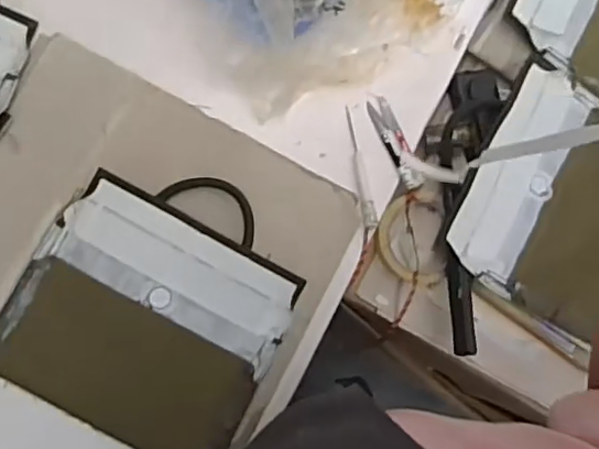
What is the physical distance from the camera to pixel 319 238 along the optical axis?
26.95 inches

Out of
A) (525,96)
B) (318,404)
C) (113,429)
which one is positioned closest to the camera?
(318,404)

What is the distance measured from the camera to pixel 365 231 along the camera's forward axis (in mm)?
690

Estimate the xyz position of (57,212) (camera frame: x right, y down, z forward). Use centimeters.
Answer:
(-23.8, -1.1, 65.3)

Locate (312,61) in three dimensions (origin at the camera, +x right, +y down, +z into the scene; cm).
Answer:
(1.3, -16.9, 68.9)

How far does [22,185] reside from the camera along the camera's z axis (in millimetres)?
652

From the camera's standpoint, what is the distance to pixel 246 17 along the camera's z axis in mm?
616

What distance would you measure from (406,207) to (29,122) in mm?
393

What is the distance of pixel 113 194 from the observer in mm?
655

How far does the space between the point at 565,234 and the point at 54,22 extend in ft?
1.878

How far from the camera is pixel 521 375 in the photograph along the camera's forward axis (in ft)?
2.383

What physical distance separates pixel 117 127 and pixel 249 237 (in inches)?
6.82

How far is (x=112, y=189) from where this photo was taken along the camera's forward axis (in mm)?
655

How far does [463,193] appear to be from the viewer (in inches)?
27.10

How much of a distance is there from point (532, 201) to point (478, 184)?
0.238 ft

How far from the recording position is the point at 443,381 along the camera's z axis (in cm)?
89.7

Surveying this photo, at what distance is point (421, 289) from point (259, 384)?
0.661ft

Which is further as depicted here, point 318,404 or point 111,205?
point 111,205

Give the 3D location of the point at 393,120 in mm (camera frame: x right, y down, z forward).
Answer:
(99, -110, 703)

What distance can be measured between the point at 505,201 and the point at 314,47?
0.840ft

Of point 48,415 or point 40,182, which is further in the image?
point 48,415

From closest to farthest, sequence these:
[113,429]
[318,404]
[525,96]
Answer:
[318,404]
[113,429]
[525,96]

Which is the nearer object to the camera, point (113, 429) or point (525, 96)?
point (113, 429)
